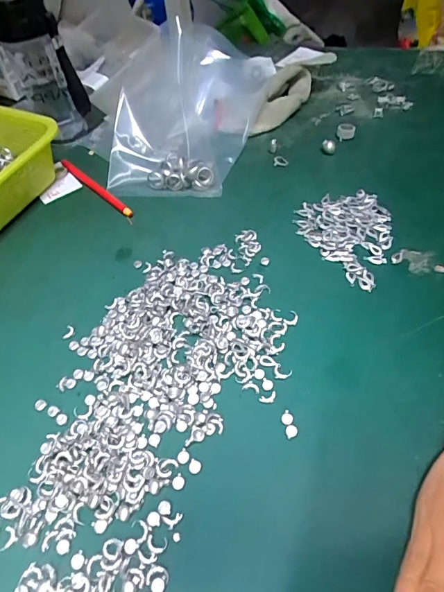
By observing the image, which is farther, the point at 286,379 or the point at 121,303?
the point at 121,303

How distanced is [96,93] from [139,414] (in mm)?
564

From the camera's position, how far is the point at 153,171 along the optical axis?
0.537m

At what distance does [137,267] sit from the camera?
454 mm

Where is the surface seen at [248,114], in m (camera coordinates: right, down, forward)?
(0.037, -0.253, 0.590)

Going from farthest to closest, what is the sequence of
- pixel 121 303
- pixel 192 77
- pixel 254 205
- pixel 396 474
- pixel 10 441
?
pixel 192 77, pixel 254 205, pixel 121 303, pixel 10 441, pixel 396 474

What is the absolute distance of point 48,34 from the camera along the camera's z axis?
0.529 m

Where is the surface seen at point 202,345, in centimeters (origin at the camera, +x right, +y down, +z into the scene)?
(-1.7, 4.4, 37.9)

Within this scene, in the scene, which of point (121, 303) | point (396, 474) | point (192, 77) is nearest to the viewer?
point (396, 474)

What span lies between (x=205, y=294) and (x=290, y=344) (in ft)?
0.323

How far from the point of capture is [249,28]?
1650mm

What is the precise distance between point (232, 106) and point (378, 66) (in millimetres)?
248

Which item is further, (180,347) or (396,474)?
(180,347)

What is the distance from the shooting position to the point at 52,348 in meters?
0.396

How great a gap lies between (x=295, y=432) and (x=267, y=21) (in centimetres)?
175.2

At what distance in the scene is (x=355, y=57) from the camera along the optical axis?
698mm

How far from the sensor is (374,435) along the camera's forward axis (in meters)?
0.323

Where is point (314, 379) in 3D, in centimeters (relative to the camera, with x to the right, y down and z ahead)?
(7.7, 7.0, 35.2)

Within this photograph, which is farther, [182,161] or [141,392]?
[182,161]

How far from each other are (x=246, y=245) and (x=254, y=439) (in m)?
0.209

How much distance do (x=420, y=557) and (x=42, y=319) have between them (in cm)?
36.5

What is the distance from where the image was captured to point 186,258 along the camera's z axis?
0.455m

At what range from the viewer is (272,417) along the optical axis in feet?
1.104
